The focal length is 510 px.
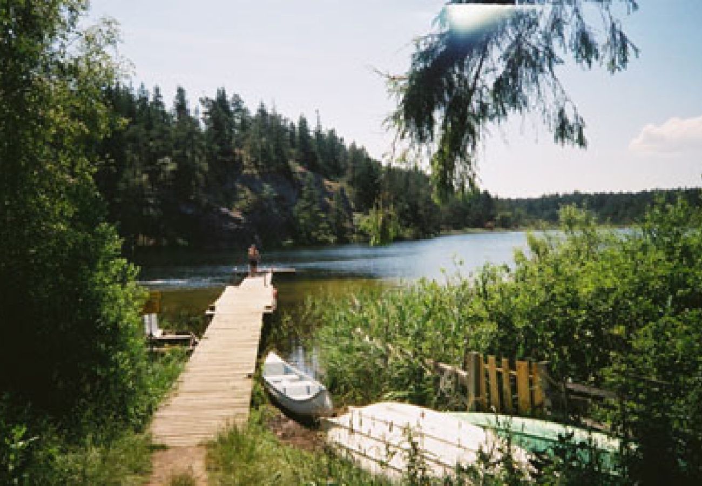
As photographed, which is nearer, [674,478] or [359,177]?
[674,478]

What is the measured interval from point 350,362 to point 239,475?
5886mm

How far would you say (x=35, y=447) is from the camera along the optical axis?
570cm

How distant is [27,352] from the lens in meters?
7.20

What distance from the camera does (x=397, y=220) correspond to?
236 inches

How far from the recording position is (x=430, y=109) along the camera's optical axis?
5.65 m

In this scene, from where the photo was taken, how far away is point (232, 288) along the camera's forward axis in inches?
878

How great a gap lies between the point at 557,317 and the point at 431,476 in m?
3.69

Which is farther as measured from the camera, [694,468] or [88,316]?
[88,316]

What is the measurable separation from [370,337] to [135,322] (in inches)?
207

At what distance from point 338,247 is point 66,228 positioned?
6868 centimetres

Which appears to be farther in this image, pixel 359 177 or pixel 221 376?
pixel 221 376

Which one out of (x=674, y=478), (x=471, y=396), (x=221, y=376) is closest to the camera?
(x=674, y=478)

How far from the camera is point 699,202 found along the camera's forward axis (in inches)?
357

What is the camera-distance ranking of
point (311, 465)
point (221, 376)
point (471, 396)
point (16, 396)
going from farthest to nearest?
point (221, 376) → point (471, 396) → point (16, 396) → point (311, 465)

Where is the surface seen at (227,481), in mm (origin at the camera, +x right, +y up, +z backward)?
(-1451, -2791, -5984)

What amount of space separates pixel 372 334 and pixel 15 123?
26.7 feet

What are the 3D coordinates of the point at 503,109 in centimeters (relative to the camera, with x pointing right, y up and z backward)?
(168, 146, -562)

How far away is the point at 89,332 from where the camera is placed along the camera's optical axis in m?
7.70

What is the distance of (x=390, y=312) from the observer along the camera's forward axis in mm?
12578

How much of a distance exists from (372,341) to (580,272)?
4.82m

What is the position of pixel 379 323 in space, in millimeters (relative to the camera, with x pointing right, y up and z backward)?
(670, -1907, -12078)

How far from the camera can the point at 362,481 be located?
15.9ft
